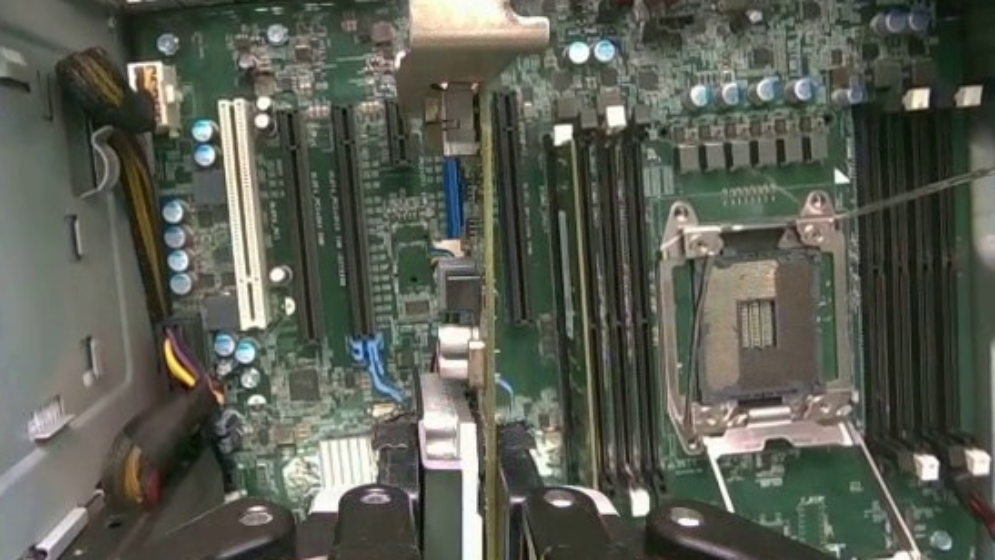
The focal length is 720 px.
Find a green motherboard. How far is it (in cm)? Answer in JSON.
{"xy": [341, 73], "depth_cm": 27.7}
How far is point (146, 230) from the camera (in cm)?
26.7
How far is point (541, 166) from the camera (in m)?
0.282
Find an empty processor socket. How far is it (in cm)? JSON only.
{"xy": [761, 319], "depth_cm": 28.6}
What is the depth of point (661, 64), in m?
0.280
